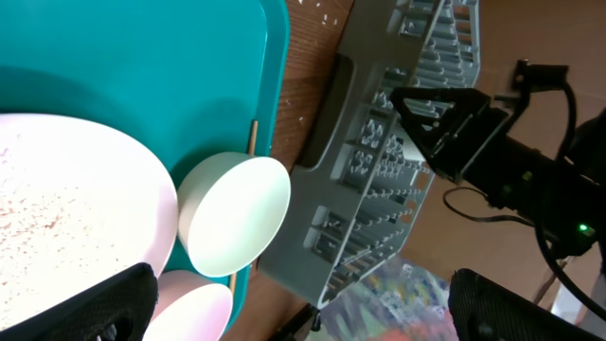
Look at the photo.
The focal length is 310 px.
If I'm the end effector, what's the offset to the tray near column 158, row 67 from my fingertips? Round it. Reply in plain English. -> 10cm to the left, 4cm up and 15cm forward to reach the tray.
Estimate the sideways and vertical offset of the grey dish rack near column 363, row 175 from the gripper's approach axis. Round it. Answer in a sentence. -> It's 7cm to the right and 9cm down in the gripper's frame.
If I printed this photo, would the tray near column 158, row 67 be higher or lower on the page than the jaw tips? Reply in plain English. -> The tray near column 158, row 67 is higher in the photo.
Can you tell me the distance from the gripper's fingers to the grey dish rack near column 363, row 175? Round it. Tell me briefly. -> Close to 28cm.
